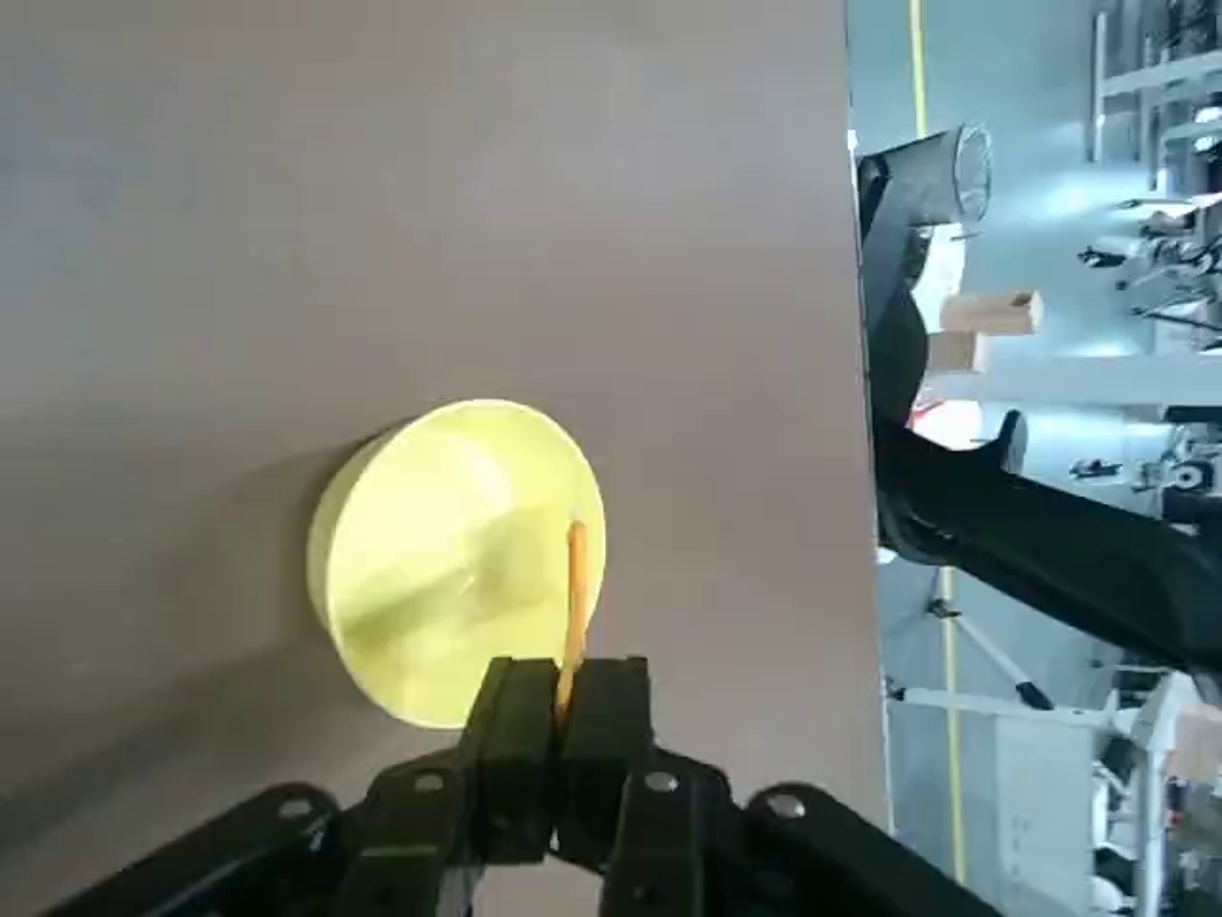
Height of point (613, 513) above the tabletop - 0.0 cm
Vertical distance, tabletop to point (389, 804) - 17.7 cm
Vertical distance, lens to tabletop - 26.2 cm
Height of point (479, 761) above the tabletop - 17.3 cm
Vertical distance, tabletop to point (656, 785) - 19.7 cm
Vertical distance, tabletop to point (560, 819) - 17.8 cm
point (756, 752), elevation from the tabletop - 0.0 cm
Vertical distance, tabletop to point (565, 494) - 3.4 cm
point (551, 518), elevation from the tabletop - 2.5 cm
